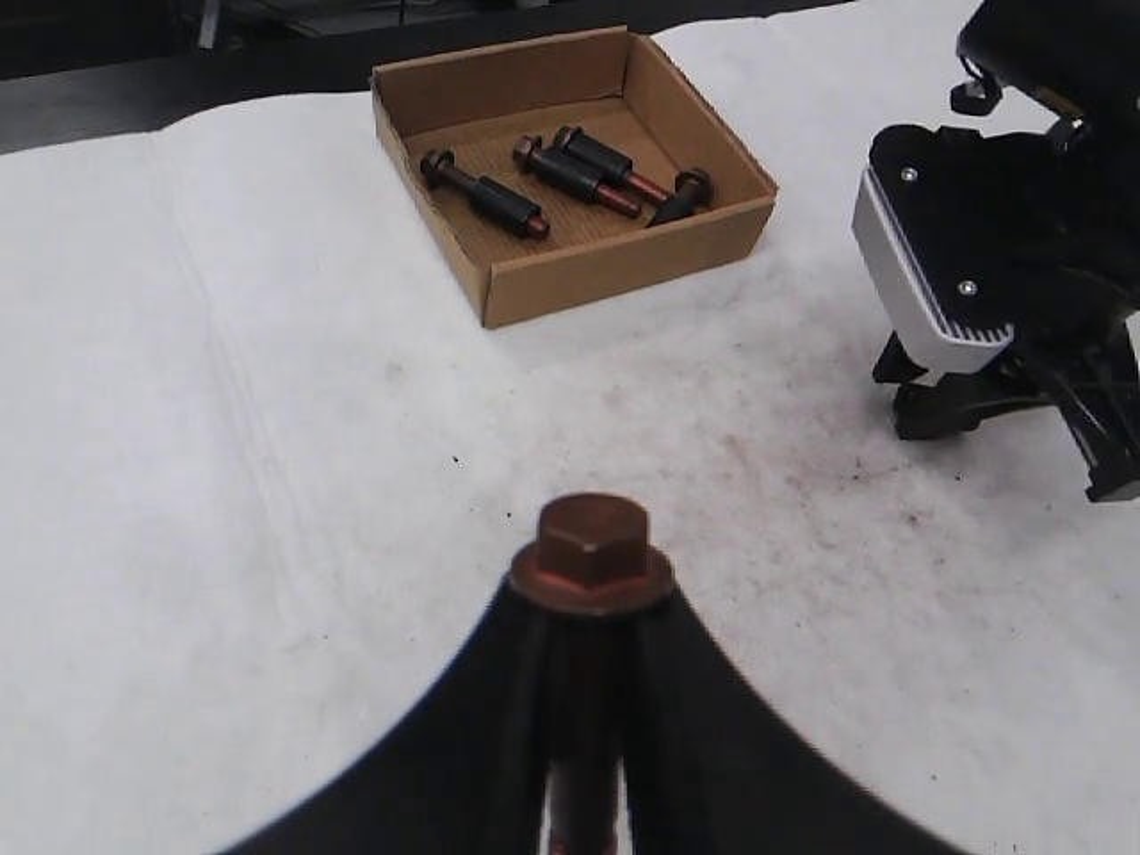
Not the length, the width: how wide is the box (centimeters)? Just the number.
16.6

distance from the box seen at (624,260) to the copper-coloured bolt seen at (590,556) (centimeters)? Just the number.
31.7

Which one is deeper in the image, the box or the copper-coloured bolt?
box

